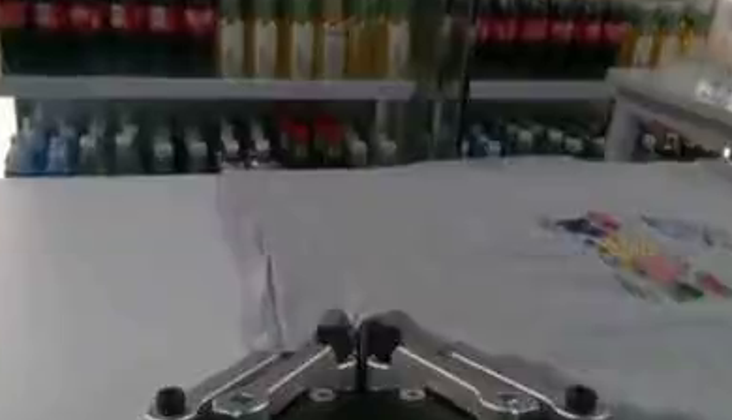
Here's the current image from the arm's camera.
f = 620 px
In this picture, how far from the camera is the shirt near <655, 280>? Roughly 46 centimeters
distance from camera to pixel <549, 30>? Roughly 143 centimeters
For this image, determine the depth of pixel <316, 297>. Roughly 39 centimeters
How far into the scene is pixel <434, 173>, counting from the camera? Roughly 61 centimeters
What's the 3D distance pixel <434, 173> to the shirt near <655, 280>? Roughly 23 centimeters
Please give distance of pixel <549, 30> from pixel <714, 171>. Roughly 82 centimeters
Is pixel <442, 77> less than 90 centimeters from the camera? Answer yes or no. No
